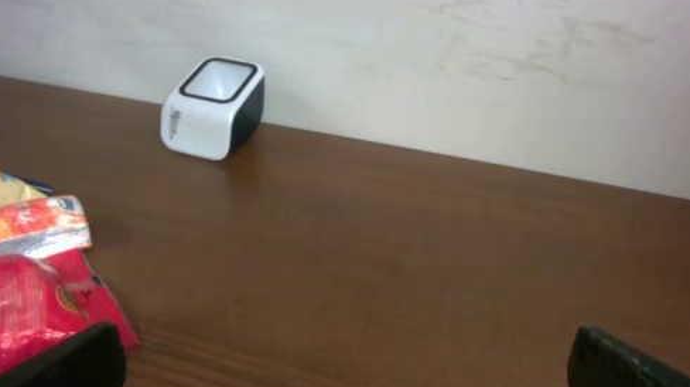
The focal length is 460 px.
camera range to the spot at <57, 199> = 14.7 inches
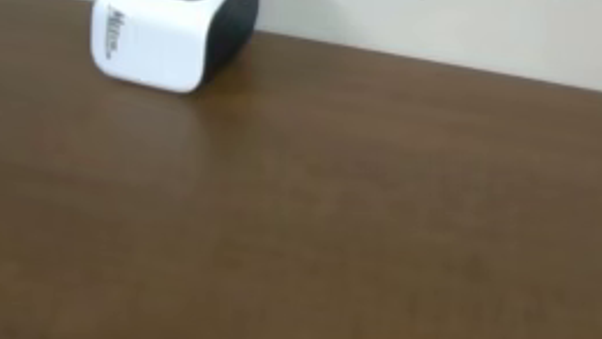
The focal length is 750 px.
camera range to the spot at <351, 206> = 17.4 inches
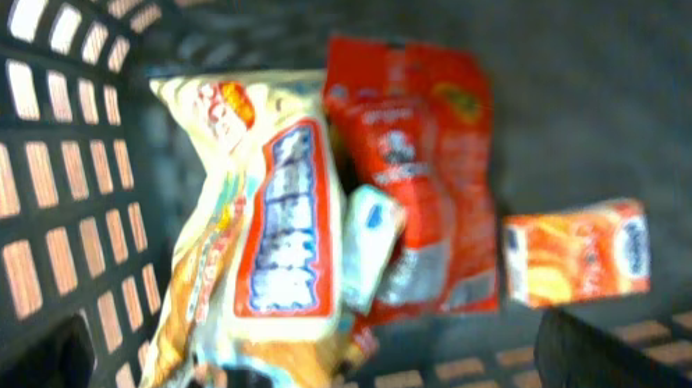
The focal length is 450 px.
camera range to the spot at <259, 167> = 8.4 inches
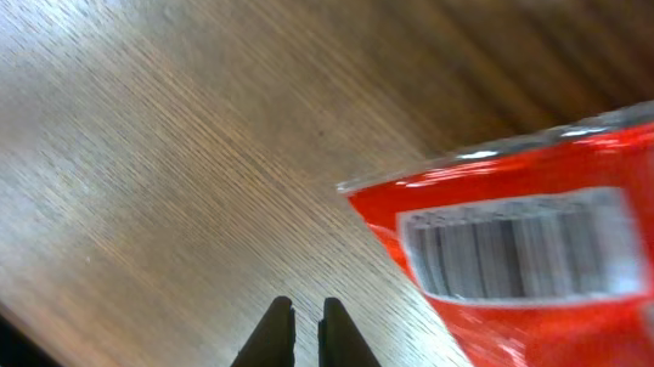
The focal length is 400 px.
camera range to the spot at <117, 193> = 6.8 inches
